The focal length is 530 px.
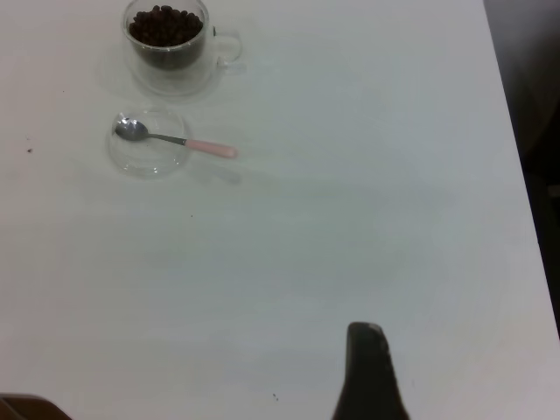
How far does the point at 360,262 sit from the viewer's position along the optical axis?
1.648ft

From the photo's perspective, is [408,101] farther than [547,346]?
Yes

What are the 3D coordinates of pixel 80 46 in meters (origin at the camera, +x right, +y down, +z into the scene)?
(-0.225, -0.195, 0.620)

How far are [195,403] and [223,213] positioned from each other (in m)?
0.179

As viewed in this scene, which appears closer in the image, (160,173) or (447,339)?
(447,339)

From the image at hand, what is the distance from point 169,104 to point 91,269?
203 millimetres

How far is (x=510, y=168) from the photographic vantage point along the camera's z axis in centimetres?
56.2

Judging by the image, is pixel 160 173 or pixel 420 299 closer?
pixel 420 299

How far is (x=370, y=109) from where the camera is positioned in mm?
592

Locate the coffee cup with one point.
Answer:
(167, 44)

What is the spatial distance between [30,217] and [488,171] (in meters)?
0.460

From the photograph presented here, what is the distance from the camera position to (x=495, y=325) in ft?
1.570

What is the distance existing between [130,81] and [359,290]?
34.1cm

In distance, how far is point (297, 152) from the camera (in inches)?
22.08

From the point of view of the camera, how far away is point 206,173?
54.4 centimetres

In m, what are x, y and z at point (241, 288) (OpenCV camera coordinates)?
(-0.031, 0.067, 0.485)

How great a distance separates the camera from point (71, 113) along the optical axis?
57.4 centimetres

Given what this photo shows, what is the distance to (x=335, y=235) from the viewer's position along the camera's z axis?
0.515 meters
